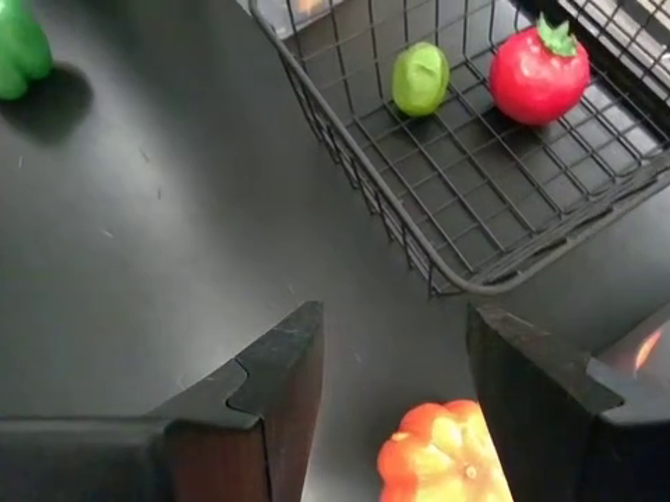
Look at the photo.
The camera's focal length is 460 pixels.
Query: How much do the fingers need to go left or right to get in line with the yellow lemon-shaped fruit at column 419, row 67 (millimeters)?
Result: Right 29 millimeters.
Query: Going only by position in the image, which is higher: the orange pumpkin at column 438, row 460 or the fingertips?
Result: The fingertips.
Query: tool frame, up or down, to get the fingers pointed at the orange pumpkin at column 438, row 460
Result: Down.
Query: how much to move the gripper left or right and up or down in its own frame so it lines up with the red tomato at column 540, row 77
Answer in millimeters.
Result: Right 110 millimeters and up 56 millimeters.
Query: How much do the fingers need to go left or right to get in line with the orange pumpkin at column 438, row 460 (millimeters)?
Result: Right 27 millimeters.
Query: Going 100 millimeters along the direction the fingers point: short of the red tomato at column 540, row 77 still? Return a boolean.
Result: True
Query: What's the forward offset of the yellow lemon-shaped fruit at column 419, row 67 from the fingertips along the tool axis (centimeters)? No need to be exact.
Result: Approximately 26 centimeters.
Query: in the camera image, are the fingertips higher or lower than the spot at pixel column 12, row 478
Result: Higher.
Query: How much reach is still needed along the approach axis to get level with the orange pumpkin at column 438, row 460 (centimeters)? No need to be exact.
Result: Approximately 8 centimeters.
